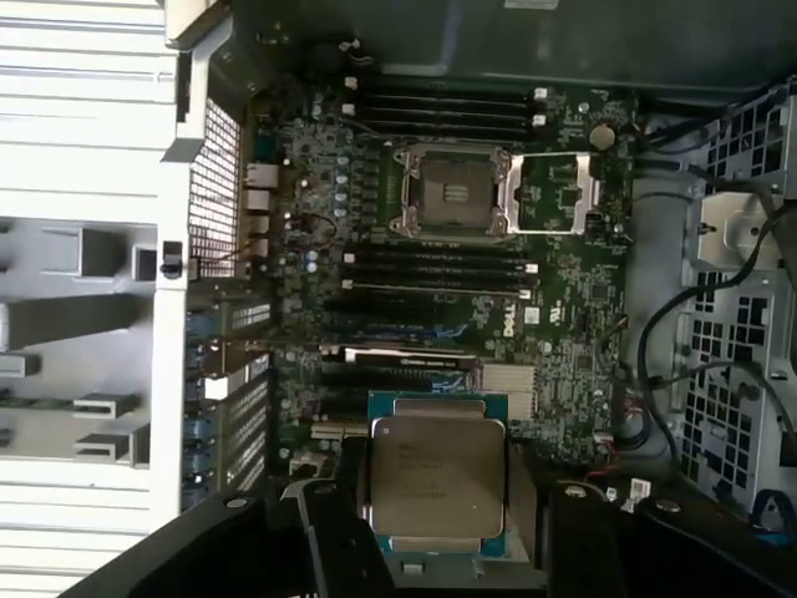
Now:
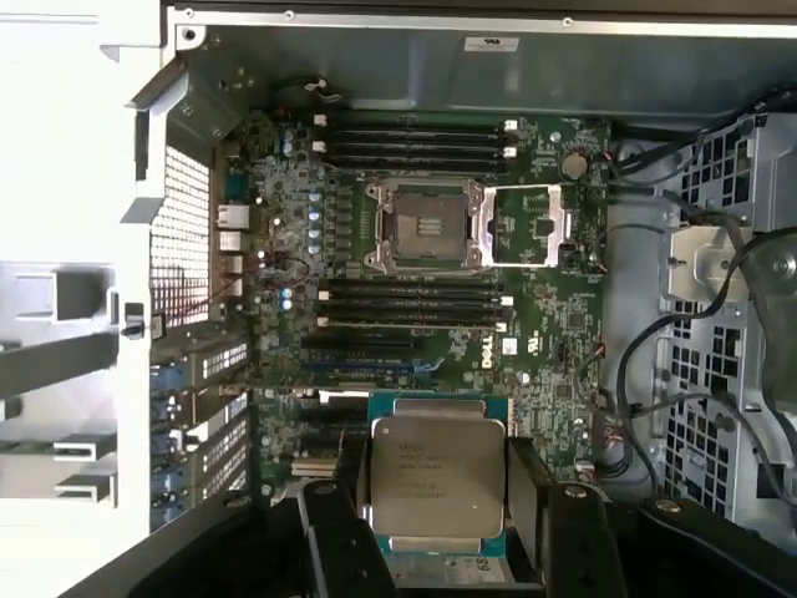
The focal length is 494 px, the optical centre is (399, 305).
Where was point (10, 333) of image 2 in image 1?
[33, 287]
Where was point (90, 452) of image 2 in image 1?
[110, 410]
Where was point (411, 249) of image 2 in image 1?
[437, 216]
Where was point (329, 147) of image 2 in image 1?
[358, 110]
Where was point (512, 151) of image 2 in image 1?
[541, 119]
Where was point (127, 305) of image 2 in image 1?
[165, 244]
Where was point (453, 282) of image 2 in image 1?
[478, 249]
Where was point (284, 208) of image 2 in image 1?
[311, 171]
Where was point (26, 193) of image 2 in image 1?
[52, 151]
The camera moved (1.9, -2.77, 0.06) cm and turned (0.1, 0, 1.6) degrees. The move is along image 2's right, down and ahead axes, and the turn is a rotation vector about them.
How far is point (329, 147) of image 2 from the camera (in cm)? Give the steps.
In image 1: (358, 110)
Lens distortion: small
Corrected for the turn = (358, 110) rotated by (-0.1, 0, -1.6) degrees = (353, 112)
Shift in y = 112 - 147 = -35 px
Pixels from centre = 112 - 305 = -193 px
Depth = (focal length * move down - pixels from centre * move ahead) / shift = (494 * (-2.77) - (-193) * 0.06) / (-35) = (-1368.38 - (-11.58)) / (-35) = -1356.8 / (-35) = 38.8 cm
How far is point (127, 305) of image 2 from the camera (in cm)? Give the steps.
In image 1: (165, 244)
Lens distortion: small
Corrected for the turn = (165, 244) rotated by (-0.1, 0, -1.6) degrees = (163, 251)
Shift in y = 251 - 305 = -54 px
Pixels from centre = 251 - 305 = -54 px
Depth = (focal length * move down - pixels from centre * move ahead) / shift = (494 * (-2.77) - (-54) * 0.06) / (-54) = (-1368.38 - (-3.24)) / (-54) = -1365.14 / (-54) = 25.3 cm
